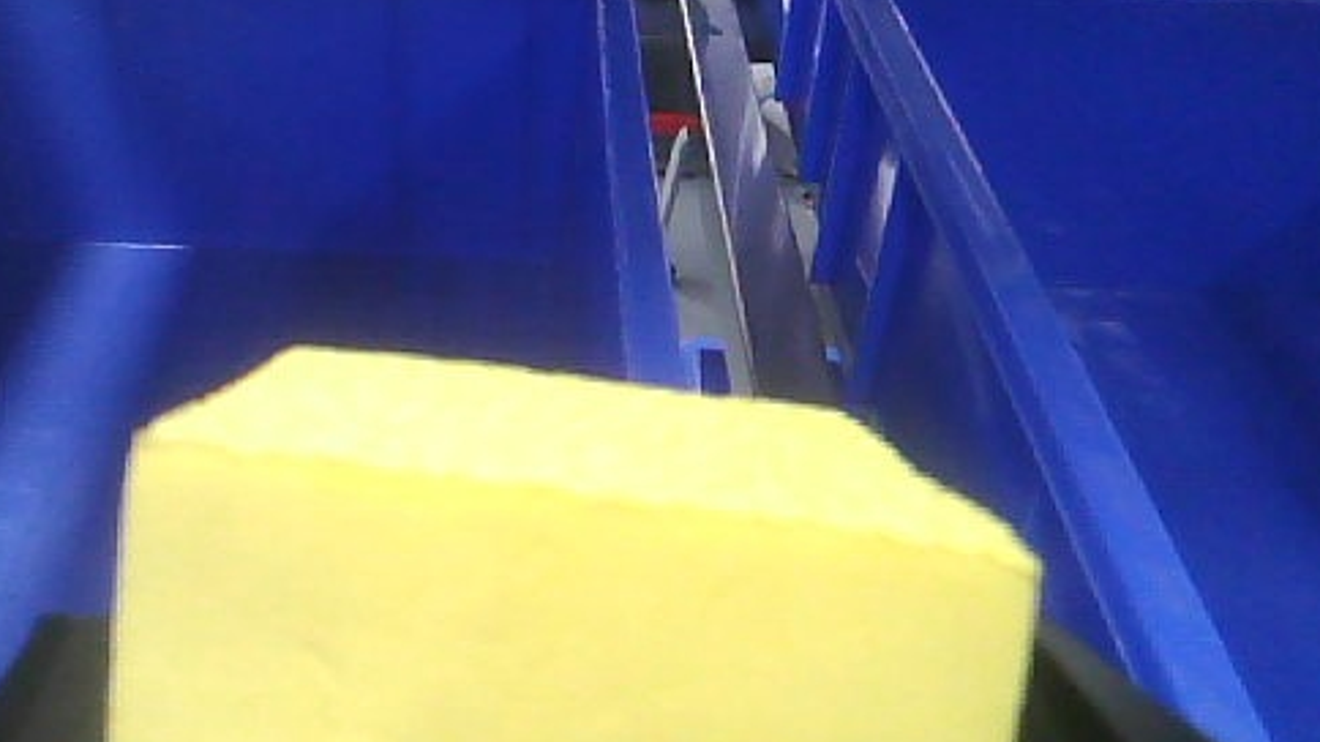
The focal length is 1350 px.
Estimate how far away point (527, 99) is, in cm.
65.8
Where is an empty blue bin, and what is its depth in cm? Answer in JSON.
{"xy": [208, 350], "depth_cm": 64.0}
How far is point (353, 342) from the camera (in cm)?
64.9
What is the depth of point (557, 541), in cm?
7.5
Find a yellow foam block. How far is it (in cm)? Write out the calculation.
Location: (563, 705)
Endpoints: (110, 691), (1024, 691)
Size in pixels = 1024 − 110 = 914 px
True size ≈ 5.3 cm
Distance from the camera = focal length × true size ÷ size in pixels = 1350 × 5.3 ÷ 914 = 7.8 cm
